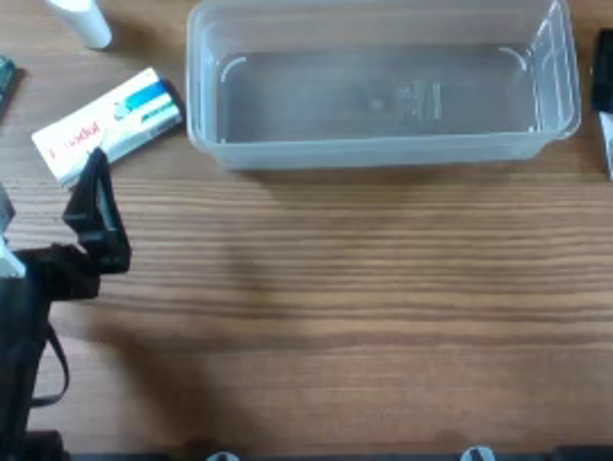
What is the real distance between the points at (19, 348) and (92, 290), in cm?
6.8
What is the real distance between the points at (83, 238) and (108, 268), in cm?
4.0
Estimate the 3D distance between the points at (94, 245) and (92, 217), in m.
0.027
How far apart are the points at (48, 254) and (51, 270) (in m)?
0.018
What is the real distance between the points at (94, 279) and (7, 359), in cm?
10.6
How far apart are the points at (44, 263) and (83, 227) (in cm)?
3.4
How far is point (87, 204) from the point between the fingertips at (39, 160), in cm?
9.2
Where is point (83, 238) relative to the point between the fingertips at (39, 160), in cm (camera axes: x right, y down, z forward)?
4.7, 4.9, -6.4
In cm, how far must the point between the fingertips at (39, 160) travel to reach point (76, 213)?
9.5
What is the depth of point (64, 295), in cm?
72.7
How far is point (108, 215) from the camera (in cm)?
74.3
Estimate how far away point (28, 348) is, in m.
0.674
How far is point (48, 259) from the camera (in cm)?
67.8
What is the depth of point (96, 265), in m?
0.732
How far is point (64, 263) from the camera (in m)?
0.685
